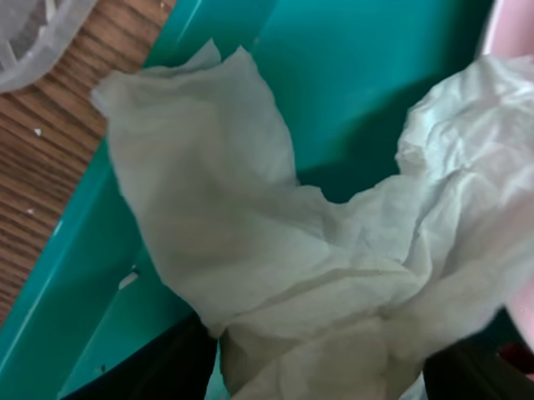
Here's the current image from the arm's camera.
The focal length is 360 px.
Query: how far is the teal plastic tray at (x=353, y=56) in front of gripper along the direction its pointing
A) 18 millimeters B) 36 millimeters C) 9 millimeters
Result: B)
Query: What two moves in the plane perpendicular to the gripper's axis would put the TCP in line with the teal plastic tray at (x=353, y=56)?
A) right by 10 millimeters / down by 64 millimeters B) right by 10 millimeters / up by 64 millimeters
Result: B)
